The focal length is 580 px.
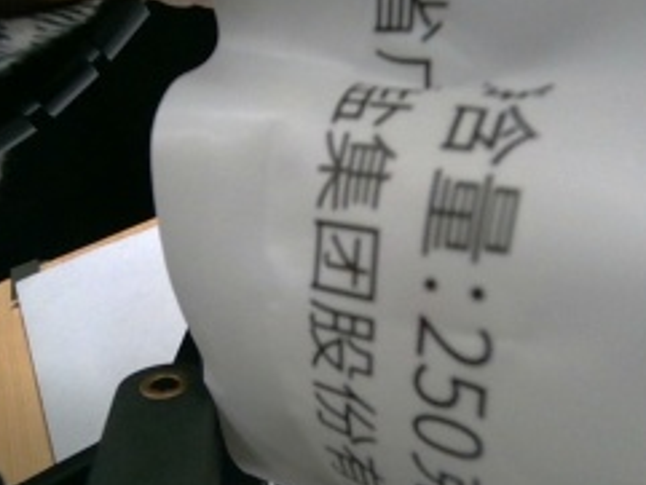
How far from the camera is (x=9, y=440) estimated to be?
10.56 inches

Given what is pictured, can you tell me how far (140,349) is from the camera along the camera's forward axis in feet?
0.96

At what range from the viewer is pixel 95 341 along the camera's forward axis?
306 mm

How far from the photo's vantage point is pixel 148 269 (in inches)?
13.77

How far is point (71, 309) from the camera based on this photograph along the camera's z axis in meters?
0.33

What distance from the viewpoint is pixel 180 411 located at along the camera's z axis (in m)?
0.08
